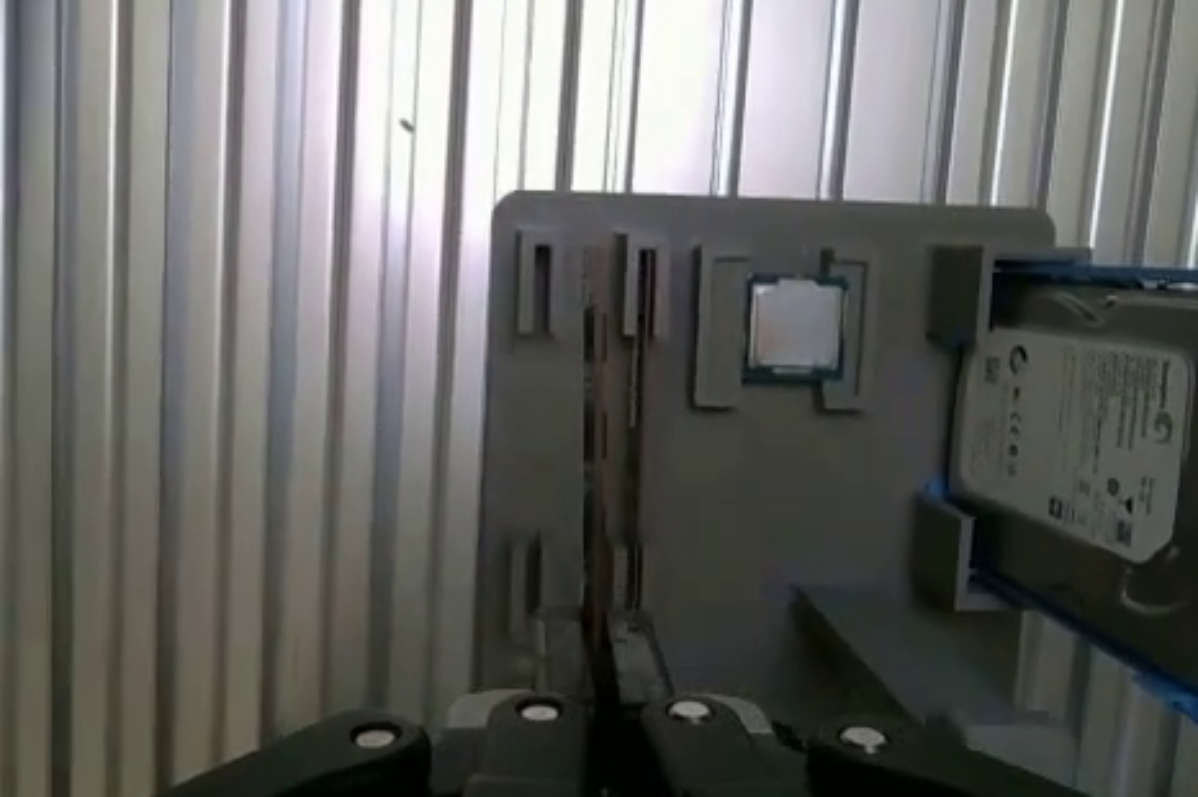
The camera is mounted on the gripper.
A grasp on the square silver processor seen at x=798, y=314 requires a jaw opening of about 3 cm.
The distance between the lens and the square silver processor seen at x=798, y=314 is 36 cm.
